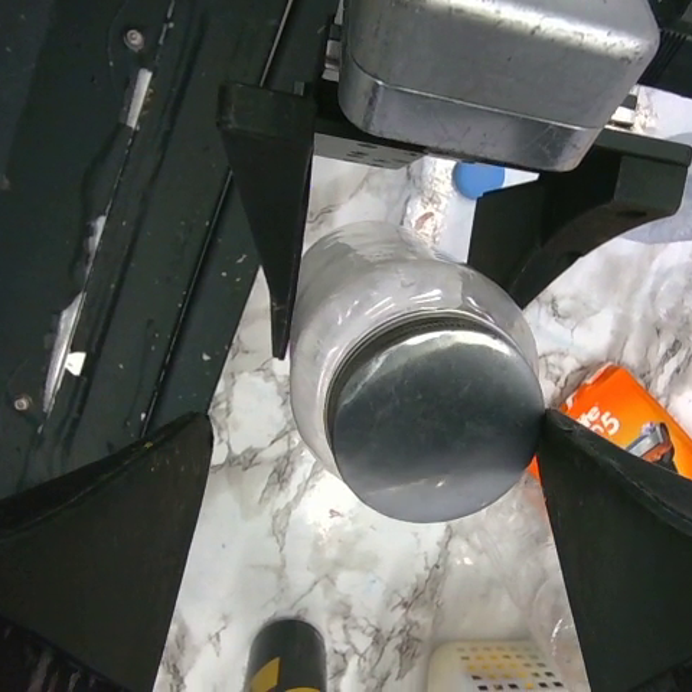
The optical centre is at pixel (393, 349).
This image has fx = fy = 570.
position of the silver metal lid wrt camera, x right, y down, z forward, units cm? -> [1.0, 1.3, 13.2]
Assuming the axes x right, y down, z forward, what is the location of the orange snack pack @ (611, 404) in cm relative to the camera? -> [15.7, 4.0, 40.5]
